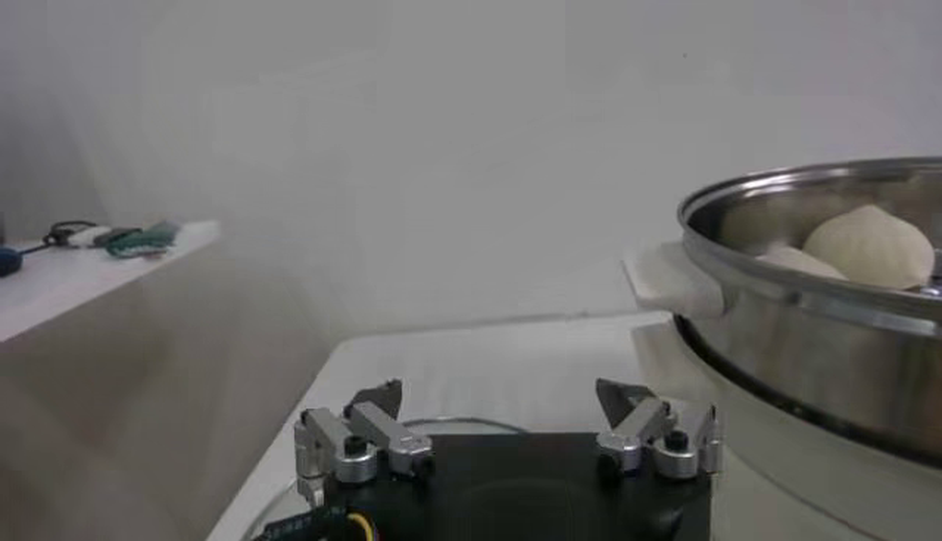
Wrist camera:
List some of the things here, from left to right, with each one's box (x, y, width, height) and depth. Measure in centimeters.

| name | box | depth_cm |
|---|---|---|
| black cable | [43, 221, 54, 26] | 53.9 |
| stainless steel steamer pot | [626, 157, 316, 310] | 20.3 |
| white steamed bun | [758, 246, 88, 33] | 29.2 |
| white steamed bun | [804, 204, 131, 86] | 33.5 |

